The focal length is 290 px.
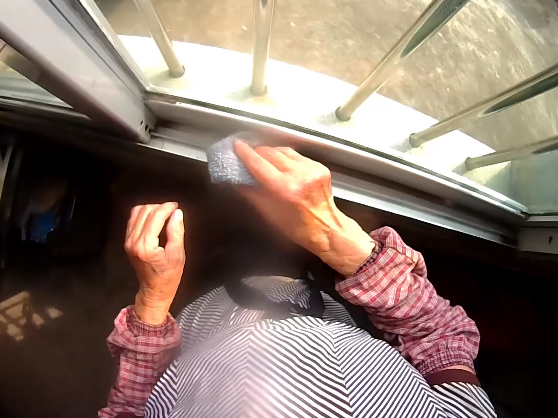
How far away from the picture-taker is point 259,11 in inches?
55.06

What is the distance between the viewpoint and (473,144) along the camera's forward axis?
0.48 meters

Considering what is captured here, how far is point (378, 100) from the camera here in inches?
18.32

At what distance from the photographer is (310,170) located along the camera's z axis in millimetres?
286

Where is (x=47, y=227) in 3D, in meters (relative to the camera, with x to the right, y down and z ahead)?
(-0.900, 0.089, 0.852)

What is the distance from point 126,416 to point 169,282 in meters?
0.18

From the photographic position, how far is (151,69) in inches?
16.20

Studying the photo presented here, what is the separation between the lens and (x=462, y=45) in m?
1.56

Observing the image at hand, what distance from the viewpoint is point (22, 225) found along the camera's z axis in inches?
27.37

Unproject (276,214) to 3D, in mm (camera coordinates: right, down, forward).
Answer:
(-3, 6, 301)

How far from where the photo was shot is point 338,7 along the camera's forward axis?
1.48 meters

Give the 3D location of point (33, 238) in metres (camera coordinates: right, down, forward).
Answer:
(-0.985, 0.138, 0.837)

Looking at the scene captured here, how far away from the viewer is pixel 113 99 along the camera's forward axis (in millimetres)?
230
